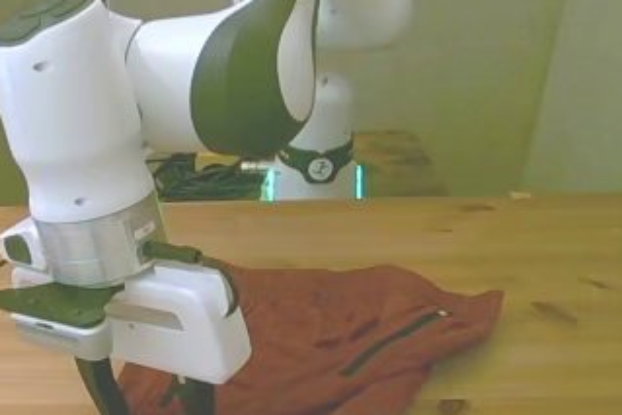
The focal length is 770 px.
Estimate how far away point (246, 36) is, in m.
0.479
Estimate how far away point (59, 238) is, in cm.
50.2
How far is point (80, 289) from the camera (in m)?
0.536
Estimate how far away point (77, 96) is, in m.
0.459
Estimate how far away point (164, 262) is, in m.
0.511
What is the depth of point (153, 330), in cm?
52.9
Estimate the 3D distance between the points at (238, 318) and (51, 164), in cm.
15.8
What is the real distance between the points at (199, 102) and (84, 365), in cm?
24.1
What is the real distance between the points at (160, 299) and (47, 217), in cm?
9.1
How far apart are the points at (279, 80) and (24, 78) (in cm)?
15.6
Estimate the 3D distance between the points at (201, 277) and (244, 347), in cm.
6.2
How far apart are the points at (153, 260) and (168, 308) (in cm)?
3.5
